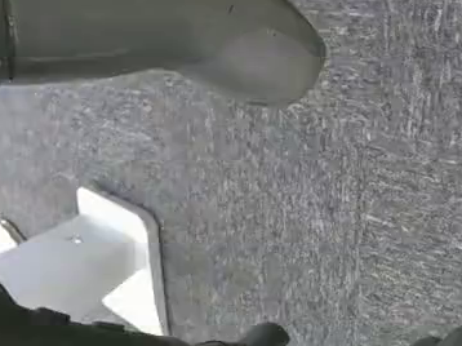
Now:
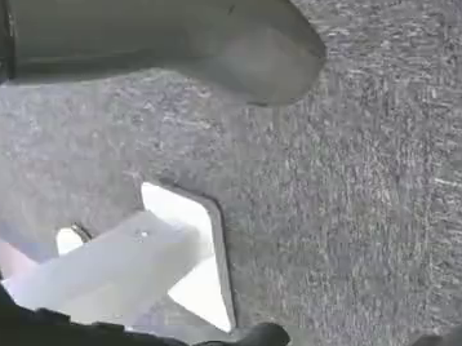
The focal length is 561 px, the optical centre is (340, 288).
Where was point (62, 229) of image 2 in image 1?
out of view
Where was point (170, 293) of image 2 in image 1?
[105, 301]
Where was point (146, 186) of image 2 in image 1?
[82, 190]
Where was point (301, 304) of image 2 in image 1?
[235, 321]
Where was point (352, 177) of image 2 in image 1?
[289, 205]
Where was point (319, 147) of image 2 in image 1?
[257, 173]
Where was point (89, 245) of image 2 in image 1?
[24, 247]
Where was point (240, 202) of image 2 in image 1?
[178, 216]
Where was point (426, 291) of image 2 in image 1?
[354, 319]
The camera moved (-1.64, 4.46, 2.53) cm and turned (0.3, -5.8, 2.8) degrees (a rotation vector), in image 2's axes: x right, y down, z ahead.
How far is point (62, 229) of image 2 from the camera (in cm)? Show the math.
Match in image 1: out of view, so can't triangulate
Depth ≈ 173.7 cm
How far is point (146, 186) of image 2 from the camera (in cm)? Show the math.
Match in image 1: (82, 190)
Lens distortion: small
With the camera's turn undone = (82, 190) rotated by (-0.3, 5.8, -2.8) degrees = (144, 208)
Disparity in y = 208 - 186 = 22 px
Pixels from centre = 208 - 288 = -80 px
Depth = (focal length * move down - pixels from centre * move ahead) / disparity = (561 * 4.46 - (-80) * 2.53) / 22 = (2502.06 - (-202.4)) / 22 = 2704.46 / 22 = 122.9 cm
